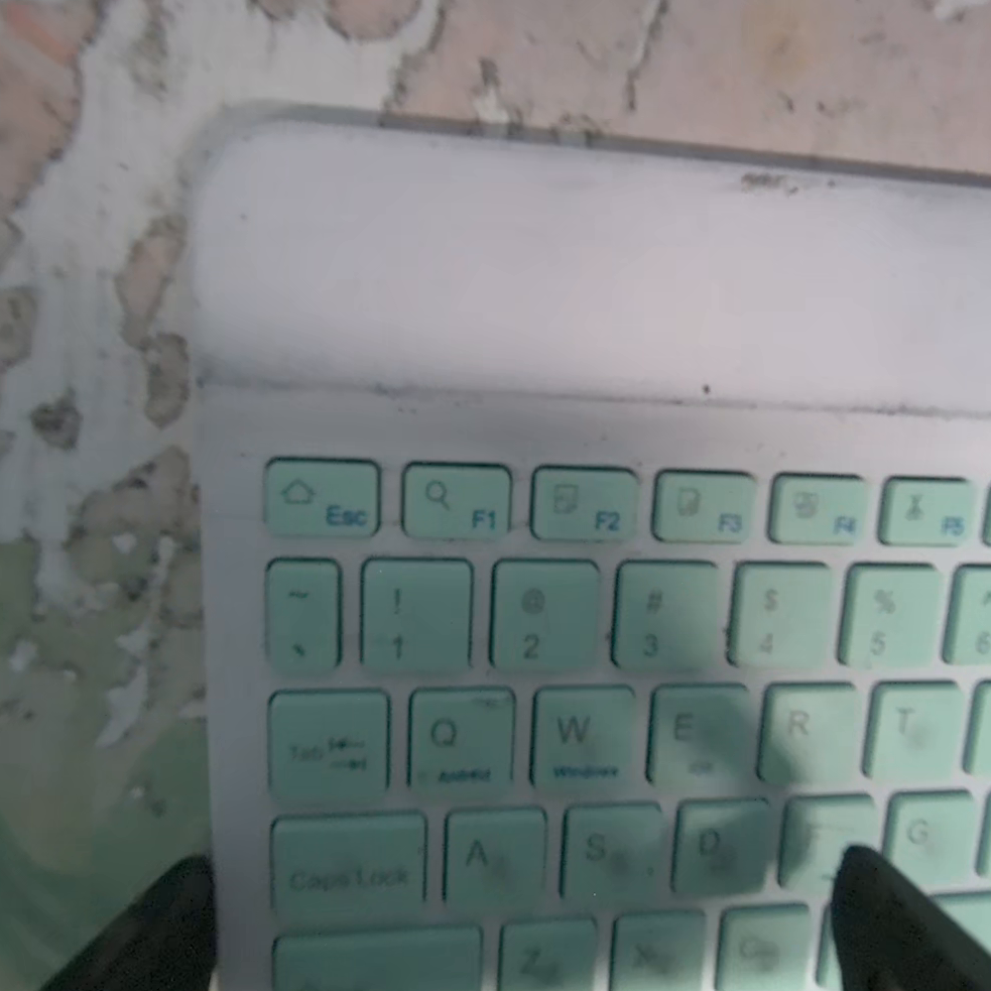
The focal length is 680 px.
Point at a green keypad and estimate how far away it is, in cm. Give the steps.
Location: (893, 598)
Edges: (886, 671), (899, 565)
Apparent size = √((899 - 886)² + (671 - 565)²) = 107 px
Actual size ≈ 1.4 cm
Depth = focal length · actual size / apparent size = 680 · 1.4 / 107 = 8.9 cm
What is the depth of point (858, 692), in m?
0.092
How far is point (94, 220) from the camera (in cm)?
7.7
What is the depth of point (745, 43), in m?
0.082
